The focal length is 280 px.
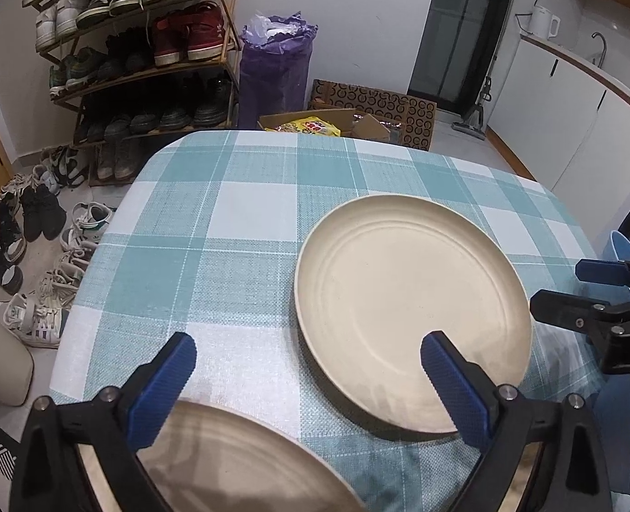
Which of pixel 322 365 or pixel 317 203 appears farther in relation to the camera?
pixel 317 203

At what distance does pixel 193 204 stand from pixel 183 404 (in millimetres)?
182

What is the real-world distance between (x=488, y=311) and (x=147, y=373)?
0.791 feet

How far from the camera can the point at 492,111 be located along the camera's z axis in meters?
1.485

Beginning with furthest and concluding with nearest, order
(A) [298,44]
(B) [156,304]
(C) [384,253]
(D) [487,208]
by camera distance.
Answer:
(A) [298,44] > (D) [487,208] > (C) [384,253] > (B) [156,304]

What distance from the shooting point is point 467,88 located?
55.63 inches

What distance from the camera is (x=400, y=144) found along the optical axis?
0.956 m

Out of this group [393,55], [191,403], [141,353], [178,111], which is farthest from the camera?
[393,55]

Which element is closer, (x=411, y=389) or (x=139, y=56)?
(x=411, y=389)

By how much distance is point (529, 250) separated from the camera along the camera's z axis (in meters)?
0.268

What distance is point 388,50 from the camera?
0.773 m

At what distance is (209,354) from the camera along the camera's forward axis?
163mm

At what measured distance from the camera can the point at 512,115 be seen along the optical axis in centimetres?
131.1

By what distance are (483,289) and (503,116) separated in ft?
6.223

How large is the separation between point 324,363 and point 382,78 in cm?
104.7

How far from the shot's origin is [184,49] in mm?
548

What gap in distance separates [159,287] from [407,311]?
188mm

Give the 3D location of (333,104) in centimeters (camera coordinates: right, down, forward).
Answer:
(6.7, -53.8, 88.6)

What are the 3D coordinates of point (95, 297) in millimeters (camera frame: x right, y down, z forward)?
(-173, 33, 168)

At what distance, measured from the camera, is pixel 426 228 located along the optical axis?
9.63 inches

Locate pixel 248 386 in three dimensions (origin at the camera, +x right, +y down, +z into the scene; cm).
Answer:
(-4.0, 8.0, 15.4)

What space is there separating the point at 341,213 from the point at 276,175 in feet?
0.322

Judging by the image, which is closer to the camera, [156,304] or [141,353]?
[141,353]
